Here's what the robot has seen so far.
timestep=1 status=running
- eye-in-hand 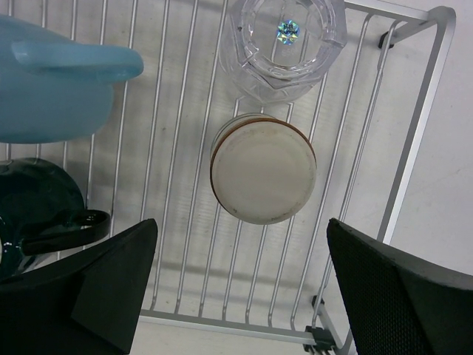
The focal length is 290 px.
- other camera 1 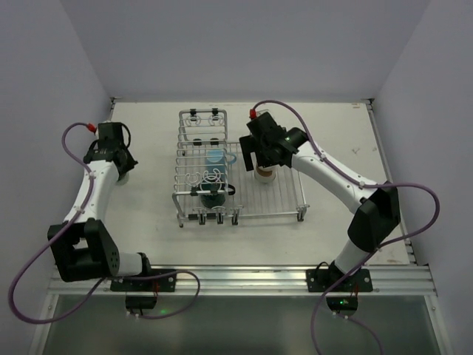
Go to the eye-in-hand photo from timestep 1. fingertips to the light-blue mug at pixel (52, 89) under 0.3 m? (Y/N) Y
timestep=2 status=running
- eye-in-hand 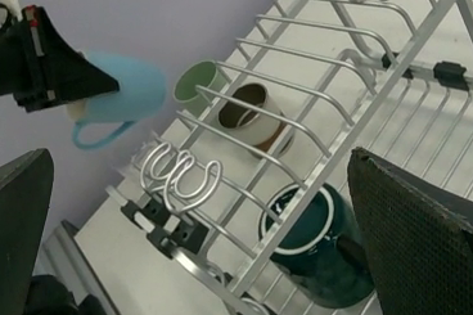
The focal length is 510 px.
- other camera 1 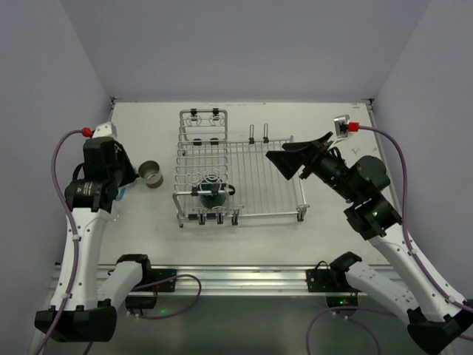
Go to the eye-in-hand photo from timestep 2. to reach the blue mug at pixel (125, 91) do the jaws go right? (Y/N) N
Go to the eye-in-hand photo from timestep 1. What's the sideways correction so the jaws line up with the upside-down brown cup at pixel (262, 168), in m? That's 0.014 m right.
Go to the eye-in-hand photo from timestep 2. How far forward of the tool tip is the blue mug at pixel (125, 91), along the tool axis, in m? Around 0.254 m forward.
